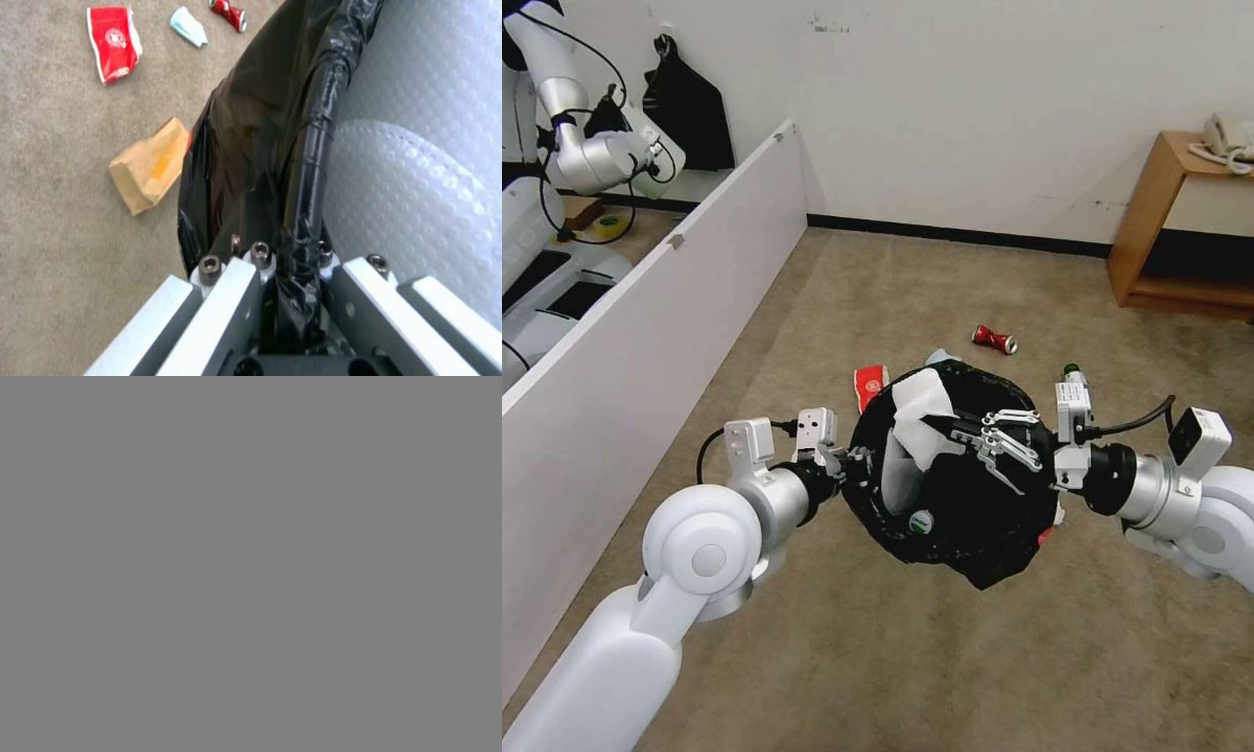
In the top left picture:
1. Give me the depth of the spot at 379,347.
about 2.8 inches
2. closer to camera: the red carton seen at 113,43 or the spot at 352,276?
the spot at 352,276
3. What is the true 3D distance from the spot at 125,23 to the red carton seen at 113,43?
about 2.1 inches
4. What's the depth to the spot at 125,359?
about 2.4 inches
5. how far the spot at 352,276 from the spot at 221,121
about 3.1 inches
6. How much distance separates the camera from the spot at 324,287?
about 3.8 inches
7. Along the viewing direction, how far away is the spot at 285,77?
about 4.2 inches
